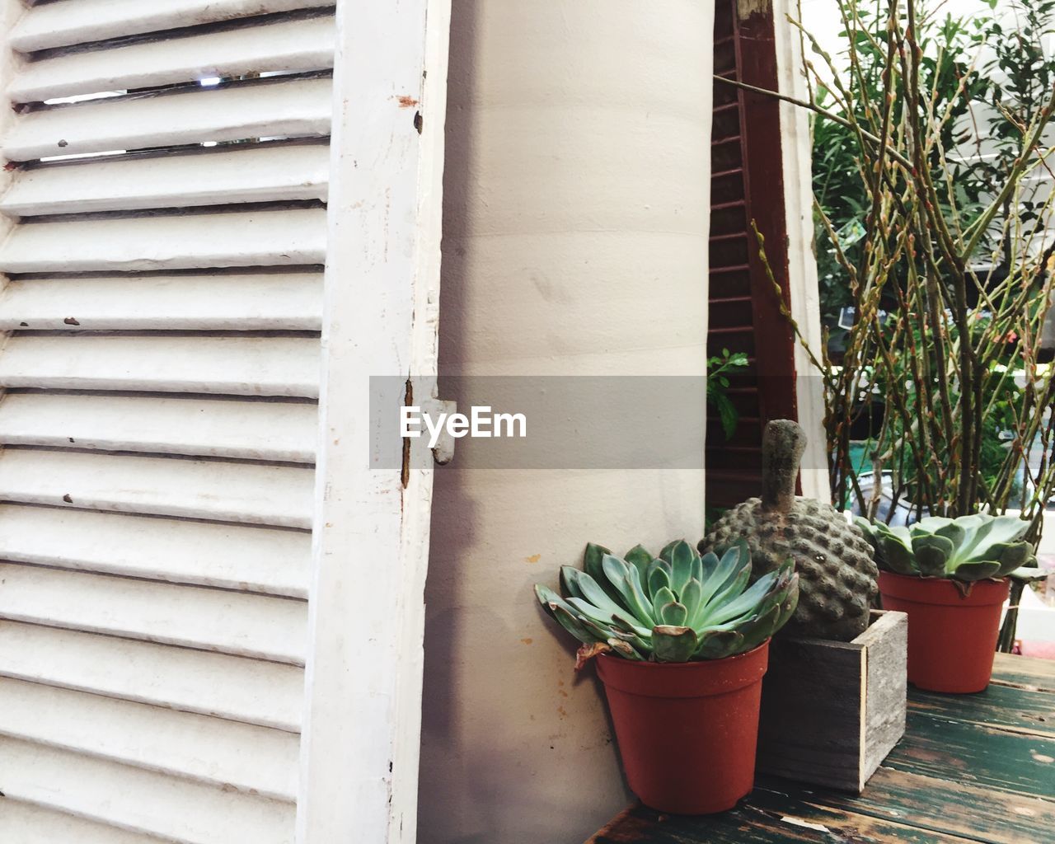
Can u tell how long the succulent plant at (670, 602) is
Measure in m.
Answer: roughly 0.179 m
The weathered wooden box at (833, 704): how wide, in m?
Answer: roughly 0.111 m
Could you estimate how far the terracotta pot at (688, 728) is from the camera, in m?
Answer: roughly 0.828 m
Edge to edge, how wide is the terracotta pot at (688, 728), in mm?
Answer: roughly 111 mm
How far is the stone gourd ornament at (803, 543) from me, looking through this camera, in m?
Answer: roughly 0.903 m
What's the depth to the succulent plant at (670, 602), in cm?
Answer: roughly 82.2 cm
